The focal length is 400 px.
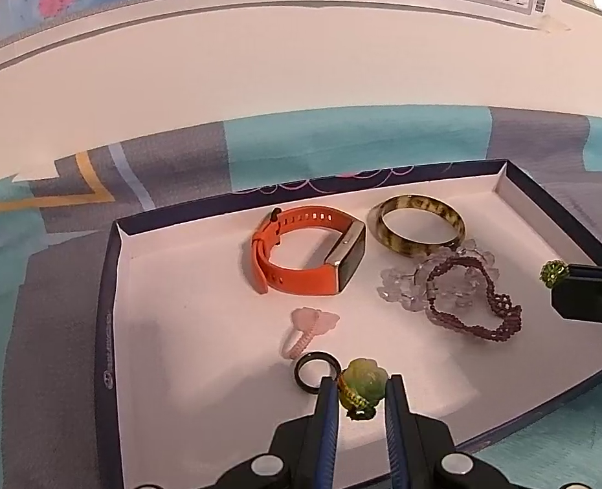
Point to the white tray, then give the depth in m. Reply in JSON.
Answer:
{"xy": [173, 336], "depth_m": 0.199}

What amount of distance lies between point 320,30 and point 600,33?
343mm

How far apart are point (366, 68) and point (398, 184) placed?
0.378 ft

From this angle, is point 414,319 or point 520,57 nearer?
point 414,319

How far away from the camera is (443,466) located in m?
0.068

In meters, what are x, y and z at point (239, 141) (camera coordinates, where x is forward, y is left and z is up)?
(0.305, 0.049, 0.081)

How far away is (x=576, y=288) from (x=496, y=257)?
4.41 inches

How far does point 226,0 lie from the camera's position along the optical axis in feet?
0.828

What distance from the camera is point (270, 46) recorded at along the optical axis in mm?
285

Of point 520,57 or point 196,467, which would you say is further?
point 520,57

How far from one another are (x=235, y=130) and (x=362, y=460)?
250 millimetres

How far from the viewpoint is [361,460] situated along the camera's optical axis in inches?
5.78

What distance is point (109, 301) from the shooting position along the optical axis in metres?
0.191

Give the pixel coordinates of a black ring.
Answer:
(315, 371)

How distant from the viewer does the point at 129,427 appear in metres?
0.154

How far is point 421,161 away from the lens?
352 millimetres

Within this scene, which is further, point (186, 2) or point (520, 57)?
point (520, 57)

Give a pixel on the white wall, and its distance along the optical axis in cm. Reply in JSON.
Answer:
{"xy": [290, 57], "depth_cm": 29.4}

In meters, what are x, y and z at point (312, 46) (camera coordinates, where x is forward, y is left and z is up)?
(0.292, -0.004, 0.159)

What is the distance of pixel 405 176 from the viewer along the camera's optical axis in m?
0.276
